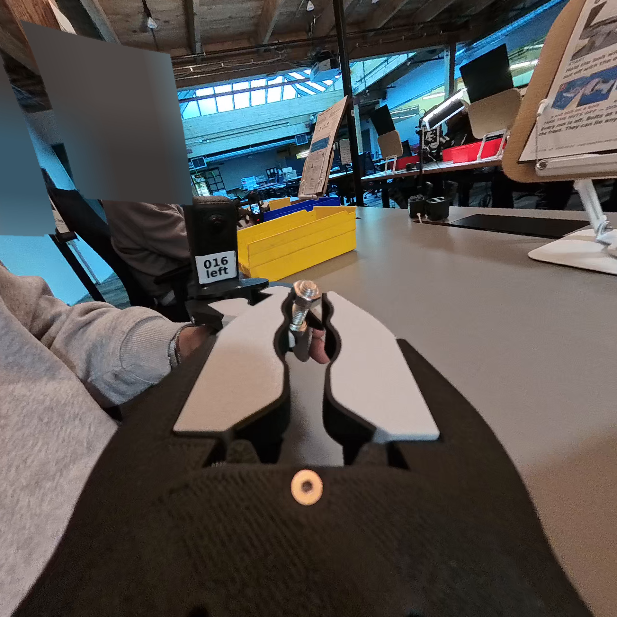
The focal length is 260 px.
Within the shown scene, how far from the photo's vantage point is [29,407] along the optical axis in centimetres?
22.1

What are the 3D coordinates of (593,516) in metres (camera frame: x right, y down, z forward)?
(0.160, 0.117, 0.145)

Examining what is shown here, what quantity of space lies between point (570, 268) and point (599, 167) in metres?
0.132

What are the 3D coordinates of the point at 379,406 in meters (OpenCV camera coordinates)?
(0.019, 0.027, 0.071)

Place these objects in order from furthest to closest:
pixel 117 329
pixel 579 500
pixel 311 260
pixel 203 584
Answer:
pixel 311 260 > pixel 117 329 > pixel 579 500 > pixel 203 584

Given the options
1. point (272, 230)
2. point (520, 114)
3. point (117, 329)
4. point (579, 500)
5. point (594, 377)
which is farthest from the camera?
point (272, 230)

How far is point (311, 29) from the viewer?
491.2 cm

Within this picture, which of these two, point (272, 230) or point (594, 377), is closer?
point (594, 377)

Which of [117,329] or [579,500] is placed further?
[117,329]

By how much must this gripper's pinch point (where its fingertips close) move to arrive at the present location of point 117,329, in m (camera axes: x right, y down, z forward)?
(-0.226, 0.032, 0.160)

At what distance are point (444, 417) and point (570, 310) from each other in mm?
346

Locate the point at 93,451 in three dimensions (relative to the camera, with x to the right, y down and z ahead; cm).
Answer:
(-19.3, 12.8, 23.2)

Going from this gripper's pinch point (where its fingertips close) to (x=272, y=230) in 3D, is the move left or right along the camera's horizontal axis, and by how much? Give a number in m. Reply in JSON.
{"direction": "left", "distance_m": 0.105}

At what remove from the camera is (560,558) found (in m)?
0.134

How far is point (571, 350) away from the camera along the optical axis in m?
0.248

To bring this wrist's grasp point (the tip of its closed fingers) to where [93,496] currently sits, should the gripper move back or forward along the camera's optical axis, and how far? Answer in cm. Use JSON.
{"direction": "back", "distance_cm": 9.4}

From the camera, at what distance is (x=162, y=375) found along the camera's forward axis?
0.293 meters

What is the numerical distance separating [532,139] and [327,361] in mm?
443

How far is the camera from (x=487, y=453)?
0.061 meters

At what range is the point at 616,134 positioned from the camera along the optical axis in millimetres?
291

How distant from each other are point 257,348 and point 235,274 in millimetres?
205

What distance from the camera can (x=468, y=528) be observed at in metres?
0.046

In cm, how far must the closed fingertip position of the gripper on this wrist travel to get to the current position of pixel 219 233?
14.8

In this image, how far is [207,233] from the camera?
24.1cm

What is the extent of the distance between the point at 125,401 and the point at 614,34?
2.375 feet

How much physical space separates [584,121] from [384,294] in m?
0.314

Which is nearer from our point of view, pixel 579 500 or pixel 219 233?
pixel 579 500
